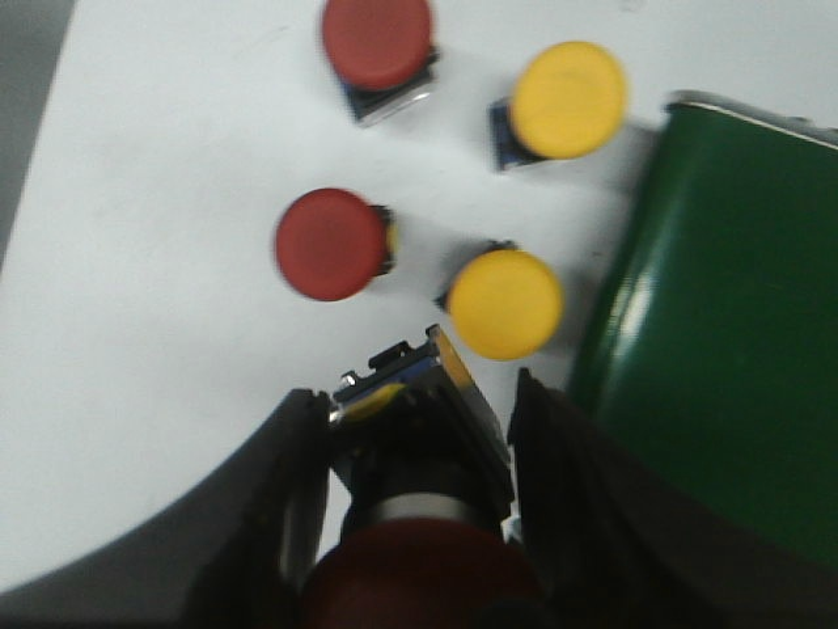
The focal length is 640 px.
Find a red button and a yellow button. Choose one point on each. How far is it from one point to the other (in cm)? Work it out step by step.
Red button: pixel (376, 39), depth ≈ 21.4 cm
Yellow button: pixel (568, 97), depth ≈ 21.5 cm
Offset across the image ≈ 6.7 cm
Depth offset = 21.5 - 21.4 = 0.1 cm
Total distance = sqrt(offset across the image^2 + depth offset^2) = sqrt(6.7^2 + 0.1^2) = 6.7 cm
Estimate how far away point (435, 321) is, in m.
0.295
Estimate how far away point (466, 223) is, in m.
0.291
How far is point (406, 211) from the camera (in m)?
0.291
